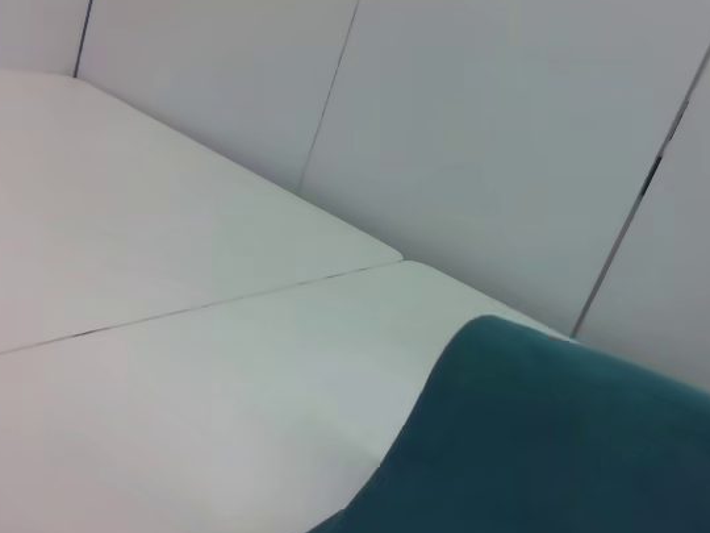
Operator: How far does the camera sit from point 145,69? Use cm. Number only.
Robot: 112.6
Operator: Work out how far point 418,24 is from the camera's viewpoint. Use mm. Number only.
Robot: 911
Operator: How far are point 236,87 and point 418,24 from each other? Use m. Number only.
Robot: 0.272
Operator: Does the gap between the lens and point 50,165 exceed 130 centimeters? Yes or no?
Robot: No.
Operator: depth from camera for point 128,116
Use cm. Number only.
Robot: 107.9
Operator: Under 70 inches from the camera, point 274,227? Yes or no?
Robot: Yes.
